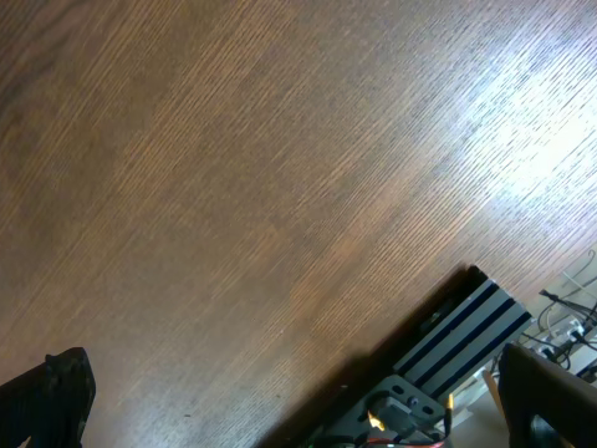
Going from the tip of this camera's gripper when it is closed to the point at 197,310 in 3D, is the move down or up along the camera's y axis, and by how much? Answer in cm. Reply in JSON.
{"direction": "down", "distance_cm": 3.4}

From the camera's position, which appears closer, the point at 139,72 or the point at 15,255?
the point at 139,72

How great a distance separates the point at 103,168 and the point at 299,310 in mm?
179

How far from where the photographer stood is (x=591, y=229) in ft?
1.050

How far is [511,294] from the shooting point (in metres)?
0.336

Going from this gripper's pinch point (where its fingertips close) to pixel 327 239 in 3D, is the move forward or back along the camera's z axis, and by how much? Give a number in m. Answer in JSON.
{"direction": "forward", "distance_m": 0.208}

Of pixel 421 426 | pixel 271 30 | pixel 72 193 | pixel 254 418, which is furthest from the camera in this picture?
pixel 254 418

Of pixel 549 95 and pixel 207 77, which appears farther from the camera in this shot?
pixel 549 95

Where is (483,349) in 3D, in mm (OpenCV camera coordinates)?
(151, 102, 334)

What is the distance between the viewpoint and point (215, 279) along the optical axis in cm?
30.8

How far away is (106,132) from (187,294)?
13.1 centimetres

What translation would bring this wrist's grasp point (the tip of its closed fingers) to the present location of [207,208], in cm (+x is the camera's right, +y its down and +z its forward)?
(-6.2, -4.6, 19.3)

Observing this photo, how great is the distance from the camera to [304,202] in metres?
0.291

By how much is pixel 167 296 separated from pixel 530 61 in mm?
306

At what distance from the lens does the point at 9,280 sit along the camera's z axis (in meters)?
0.296

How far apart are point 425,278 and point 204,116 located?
0.678 feet

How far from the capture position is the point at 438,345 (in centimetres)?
32.9

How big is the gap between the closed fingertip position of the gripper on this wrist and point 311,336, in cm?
24.6

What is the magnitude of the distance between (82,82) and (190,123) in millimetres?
72

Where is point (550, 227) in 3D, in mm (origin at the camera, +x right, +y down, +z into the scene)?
(194, 2, 315)

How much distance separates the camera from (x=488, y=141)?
28.5 cm

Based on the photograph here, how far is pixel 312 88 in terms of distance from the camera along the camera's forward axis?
0.865 feet

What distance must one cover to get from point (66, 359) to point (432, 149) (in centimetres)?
25.9

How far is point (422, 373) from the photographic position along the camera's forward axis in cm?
33.0

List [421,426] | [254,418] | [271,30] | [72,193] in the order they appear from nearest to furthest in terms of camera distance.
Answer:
1. [271,30]
2. [72,193]
3. [421,426]
4. [254,418]

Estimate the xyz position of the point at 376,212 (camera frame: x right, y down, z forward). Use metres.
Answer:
(0.057, -0.009, 0.298)
